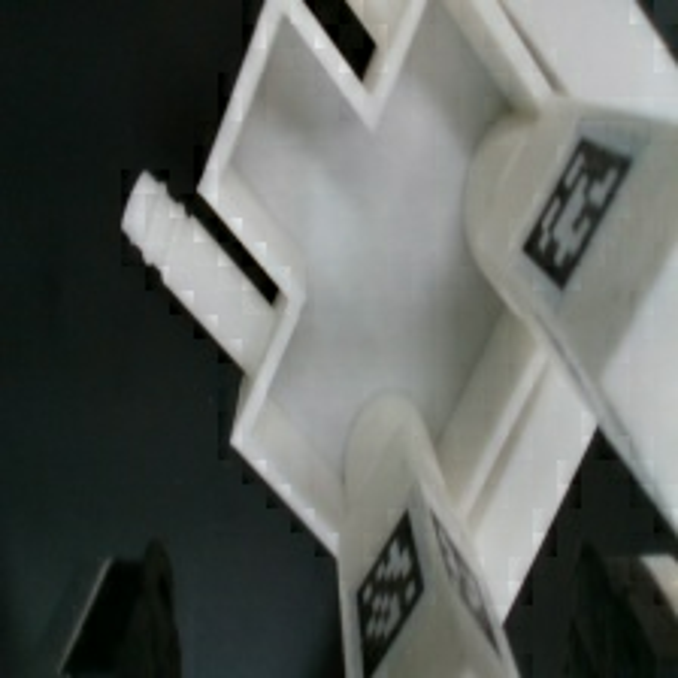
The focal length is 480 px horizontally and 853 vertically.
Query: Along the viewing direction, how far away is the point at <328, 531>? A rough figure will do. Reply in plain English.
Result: The point at <328, 531> appears at a camera distance of 0.15 m.
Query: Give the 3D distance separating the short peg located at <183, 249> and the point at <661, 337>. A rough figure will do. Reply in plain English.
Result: The straight-line distance between the short peg located at <183, 249> and the point at <661, 337> is 0.12 m.
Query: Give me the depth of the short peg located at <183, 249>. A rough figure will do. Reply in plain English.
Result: The z-distance from the camera to the short peg located at <183, 249> is 0.14 m.
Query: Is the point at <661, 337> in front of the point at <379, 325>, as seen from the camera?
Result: Yes
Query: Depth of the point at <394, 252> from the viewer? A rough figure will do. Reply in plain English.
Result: Looking through the camera, the point at <394, 252> is about 0.17 m away.
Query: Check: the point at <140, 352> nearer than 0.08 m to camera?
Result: No
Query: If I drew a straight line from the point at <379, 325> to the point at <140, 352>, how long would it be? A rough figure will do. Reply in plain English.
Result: From the point at <379, 325> to the point at <140, 352> it is 0.08 m.
